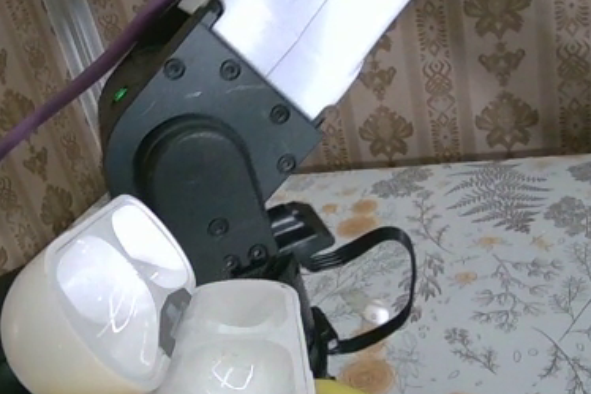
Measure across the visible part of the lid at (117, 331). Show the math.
Real span ≈ 2.0 cm
Opposite edges: (44, 249), (160, 380)
Span in pixels = √((160 - 44)² + (380 - 249)²) = 175 px
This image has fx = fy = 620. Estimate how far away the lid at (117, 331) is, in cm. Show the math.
Depth = focal length · real span / span in pixels = 620 · 2.0 / 175 = 7.1 cm
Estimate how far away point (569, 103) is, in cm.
67.9
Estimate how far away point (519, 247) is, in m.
0.532
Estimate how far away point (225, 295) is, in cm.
8.6
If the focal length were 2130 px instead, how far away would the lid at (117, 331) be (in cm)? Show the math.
Depth = focal length · real span / span in pixels = 2130 · 2.0 / 175 = 24.3 cm
